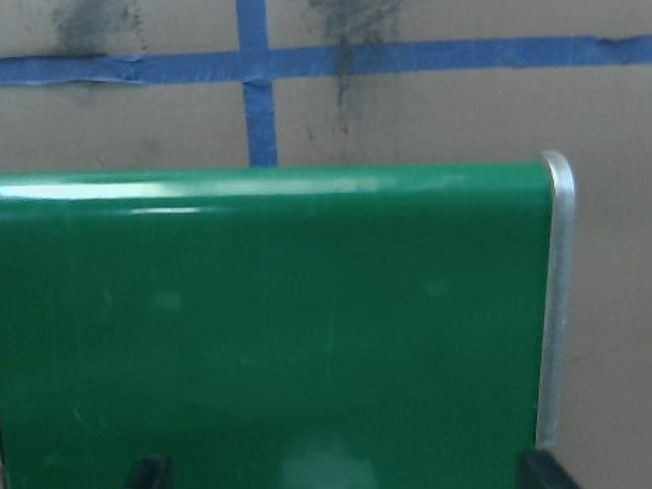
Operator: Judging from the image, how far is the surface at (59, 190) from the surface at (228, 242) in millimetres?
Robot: 46
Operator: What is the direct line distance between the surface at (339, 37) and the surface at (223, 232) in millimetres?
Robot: 97
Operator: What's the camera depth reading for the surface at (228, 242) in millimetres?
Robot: 169
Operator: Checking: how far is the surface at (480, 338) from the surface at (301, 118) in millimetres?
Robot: 102
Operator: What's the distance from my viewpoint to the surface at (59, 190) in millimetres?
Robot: 164
